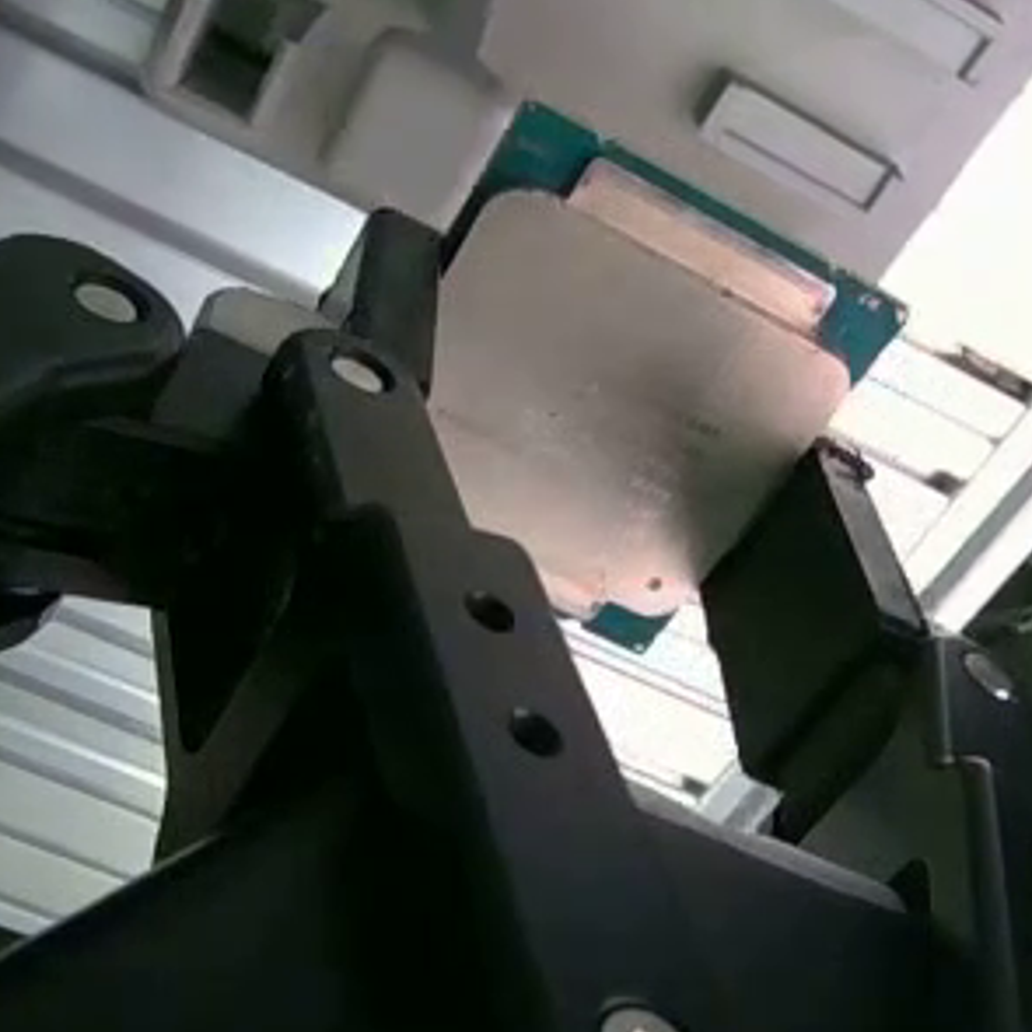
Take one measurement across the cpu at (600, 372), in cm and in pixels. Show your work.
Physical size ≈ 4.2 cm
Edges: (451, 257), (764, 500)
Apparent size = √((764 − 451)² + (500 − 257)²) = 396 px
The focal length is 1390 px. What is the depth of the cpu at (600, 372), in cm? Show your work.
Depth = focal length × physical size / apparent size = 1390 × 4.2 / 396 = 14.7 cm
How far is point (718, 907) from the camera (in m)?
0.08
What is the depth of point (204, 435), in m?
0.10
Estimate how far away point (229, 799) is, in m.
0.09
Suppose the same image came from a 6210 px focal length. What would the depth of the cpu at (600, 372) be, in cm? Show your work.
Depth = focal length × physical size / apparent size = 6210 × 4.2 / 396 = 65.9 cm
